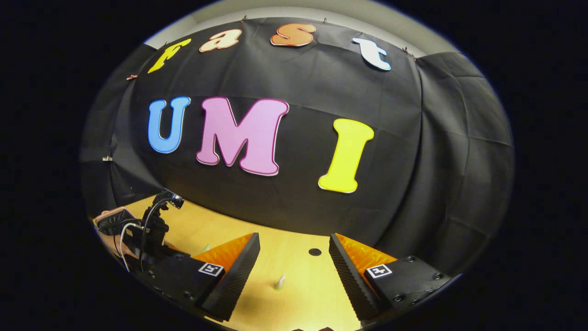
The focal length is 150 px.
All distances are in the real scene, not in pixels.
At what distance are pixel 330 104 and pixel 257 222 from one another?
2.184 feet

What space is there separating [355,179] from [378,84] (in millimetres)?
470

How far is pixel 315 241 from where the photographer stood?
60.4 centimetres

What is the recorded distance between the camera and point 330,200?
0.57m

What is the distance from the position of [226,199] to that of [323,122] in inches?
21.50

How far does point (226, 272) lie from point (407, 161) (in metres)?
0.72

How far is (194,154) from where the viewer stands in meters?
0.52

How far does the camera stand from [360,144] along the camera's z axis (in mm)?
501

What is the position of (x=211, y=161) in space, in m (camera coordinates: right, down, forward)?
(-0.339, -0.039, 0.524)

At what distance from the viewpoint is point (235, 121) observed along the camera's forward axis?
480 millimetres

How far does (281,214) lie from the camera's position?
0.61 metres

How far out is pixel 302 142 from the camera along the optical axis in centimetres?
50.2

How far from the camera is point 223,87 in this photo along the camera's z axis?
44.3 centimetres

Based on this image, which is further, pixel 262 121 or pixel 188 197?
pixel 188 197

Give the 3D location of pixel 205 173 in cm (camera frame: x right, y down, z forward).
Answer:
(-38.7, 1.6, 54.8)

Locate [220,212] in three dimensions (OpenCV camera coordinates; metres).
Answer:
(-0.393, 0.256, 0.670)

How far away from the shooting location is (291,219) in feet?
2.03

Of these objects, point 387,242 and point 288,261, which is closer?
point 288,261

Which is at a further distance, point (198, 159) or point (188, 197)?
point (188, 197)

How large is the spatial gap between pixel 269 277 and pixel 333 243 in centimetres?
41.5

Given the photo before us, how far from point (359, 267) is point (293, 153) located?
0.47 metres
